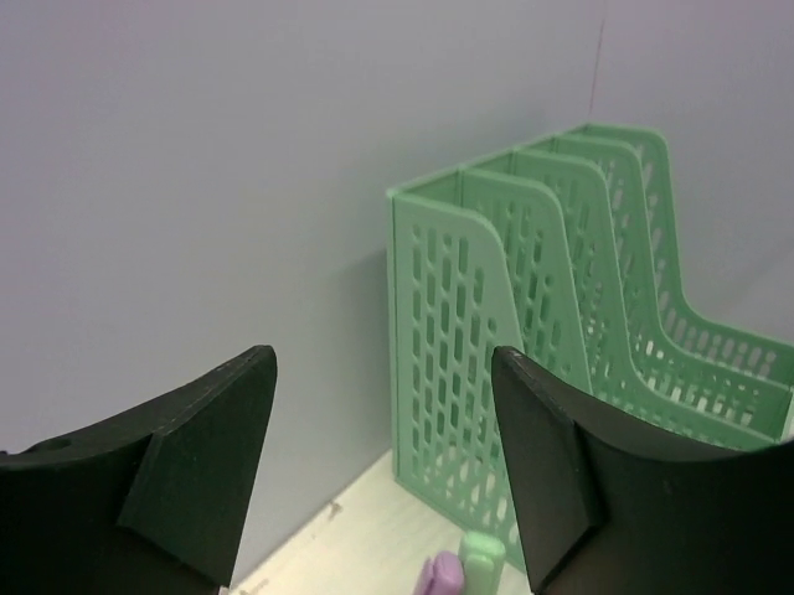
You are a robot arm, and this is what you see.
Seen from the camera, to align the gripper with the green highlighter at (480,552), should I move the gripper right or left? right
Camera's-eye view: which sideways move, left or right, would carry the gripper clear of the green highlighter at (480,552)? left
